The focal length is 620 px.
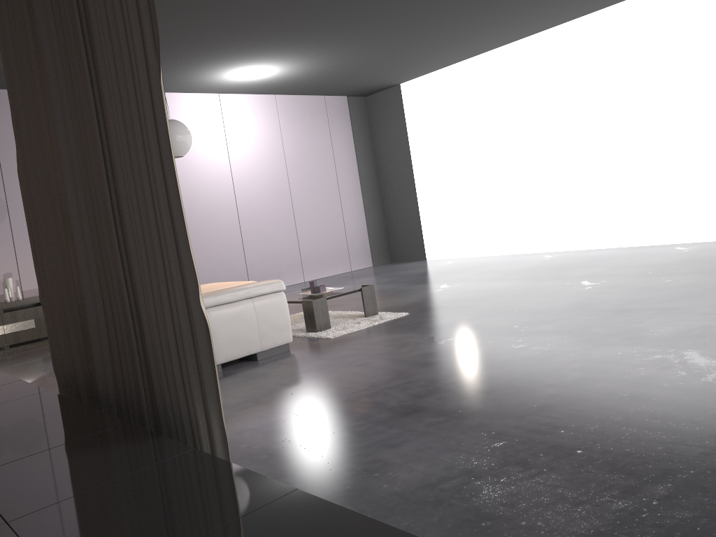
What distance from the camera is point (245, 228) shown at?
9214mm

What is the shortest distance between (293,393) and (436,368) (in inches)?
31.6

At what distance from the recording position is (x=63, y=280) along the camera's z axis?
3075mm

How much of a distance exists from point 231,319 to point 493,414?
2190mm

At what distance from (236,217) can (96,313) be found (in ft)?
20.9

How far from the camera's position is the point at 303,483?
7.16 ft

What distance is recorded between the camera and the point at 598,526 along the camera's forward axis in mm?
1625

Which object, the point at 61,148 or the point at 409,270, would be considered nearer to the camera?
the point at 61,148

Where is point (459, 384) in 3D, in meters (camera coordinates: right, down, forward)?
(0.50, 0.73, 3.07)

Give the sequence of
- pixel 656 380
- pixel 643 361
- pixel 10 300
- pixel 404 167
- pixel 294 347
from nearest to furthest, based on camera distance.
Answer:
pixel 656 380, pixel 643 361, pixel 294 347, pixel 10 300, pixel 404 167

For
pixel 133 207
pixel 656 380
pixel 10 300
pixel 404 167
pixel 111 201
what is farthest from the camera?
pixel 404 167

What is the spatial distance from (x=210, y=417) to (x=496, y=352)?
6.65 ft

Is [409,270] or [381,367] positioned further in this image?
[409,270]

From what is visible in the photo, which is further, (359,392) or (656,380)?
(359,392)

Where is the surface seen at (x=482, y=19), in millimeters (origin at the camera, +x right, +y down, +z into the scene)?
(1482, -2603, 7396)

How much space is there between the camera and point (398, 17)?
6823 millimetres

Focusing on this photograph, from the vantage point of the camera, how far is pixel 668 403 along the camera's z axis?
2.41m

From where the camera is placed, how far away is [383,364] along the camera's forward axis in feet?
12.2

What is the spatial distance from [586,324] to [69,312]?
3.02 meters

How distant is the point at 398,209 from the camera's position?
35.6 feet

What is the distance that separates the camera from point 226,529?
1.28 m

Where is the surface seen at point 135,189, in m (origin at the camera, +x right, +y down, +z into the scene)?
(-0.81, -0.17, 2.25)

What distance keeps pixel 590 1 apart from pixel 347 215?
4.98m
